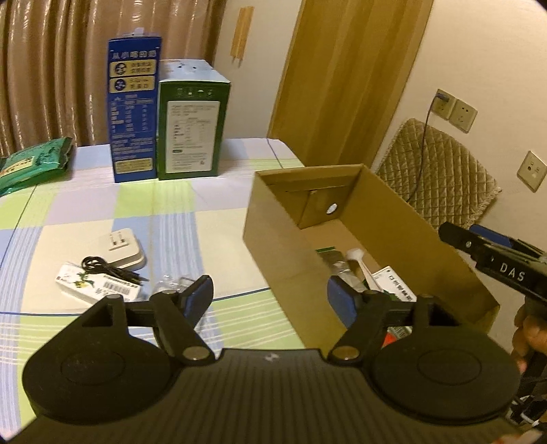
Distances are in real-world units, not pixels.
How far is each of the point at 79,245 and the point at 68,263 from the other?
6.4 centimetres

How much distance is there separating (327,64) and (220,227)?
54.4 cm

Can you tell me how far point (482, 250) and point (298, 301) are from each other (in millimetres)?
203

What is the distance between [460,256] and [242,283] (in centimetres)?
31.5

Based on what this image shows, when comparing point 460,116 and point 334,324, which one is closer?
point 334,324

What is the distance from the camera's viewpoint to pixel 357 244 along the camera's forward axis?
458 mm

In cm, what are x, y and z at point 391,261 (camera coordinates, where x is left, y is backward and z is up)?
(-20.6, -40.0, -7.5)

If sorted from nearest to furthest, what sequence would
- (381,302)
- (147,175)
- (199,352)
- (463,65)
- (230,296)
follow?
(199,352), (381,302), (230,296), (147,175), (463,65)

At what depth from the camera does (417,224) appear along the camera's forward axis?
0.343 meters

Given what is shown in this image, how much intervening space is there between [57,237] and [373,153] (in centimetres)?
104.1

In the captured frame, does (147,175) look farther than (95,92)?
No

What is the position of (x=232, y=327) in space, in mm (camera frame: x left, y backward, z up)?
(48, -294, -136)

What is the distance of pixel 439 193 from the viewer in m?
0.669

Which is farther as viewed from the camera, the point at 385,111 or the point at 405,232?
the point at 385,111

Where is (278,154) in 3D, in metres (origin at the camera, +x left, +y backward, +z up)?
(-0.018, -0.655, 0.167)

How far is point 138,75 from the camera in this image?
323 millimetres

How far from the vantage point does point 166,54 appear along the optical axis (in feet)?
3.379

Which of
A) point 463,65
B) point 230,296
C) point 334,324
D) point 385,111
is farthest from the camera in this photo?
point 385,111

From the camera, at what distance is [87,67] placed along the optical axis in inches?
33.56

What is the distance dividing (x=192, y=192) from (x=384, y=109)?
749 millimetres

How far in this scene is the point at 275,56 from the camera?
0.619m

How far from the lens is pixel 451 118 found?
63.3 centimetres

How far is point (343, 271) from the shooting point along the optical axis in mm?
323
